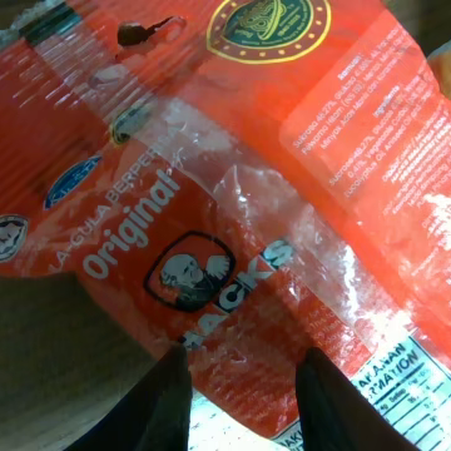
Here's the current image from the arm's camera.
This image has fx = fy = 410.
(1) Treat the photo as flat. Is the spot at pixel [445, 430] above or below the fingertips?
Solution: Below.
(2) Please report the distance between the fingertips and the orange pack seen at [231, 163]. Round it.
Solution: About 5 cm.
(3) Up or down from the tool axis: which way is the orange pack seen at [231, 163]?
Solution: Up.
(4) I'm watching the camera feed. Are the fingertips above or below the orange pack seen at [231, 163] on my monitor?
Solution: Below.
